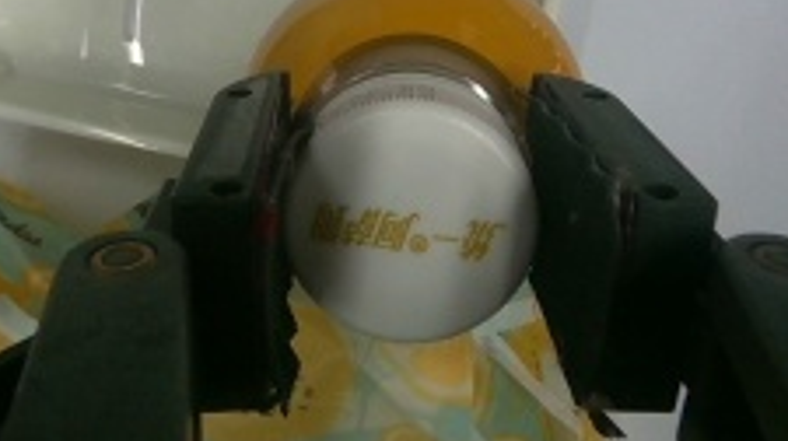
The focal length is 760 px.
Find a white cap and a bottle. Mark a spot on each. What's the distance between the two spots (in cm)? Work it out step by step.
White cap: pixel (408, 232), depth ~ 9.1 cm
Bottle: pixel (415, 43), depth ~ 12.1 cm
Difference across the image ~ 2.6 cm
Depth difference = 12.1 - 9.1 = 3.0 cm
Total distance = sqrt(difference across the image**2 + depth difference**2) = sqrt(2.6**2 + 3.0**2) = 4.0 cm
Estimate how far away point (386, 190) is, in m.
0.09
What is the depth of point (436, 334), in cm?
9.4
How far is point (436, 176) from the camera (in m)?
0.09
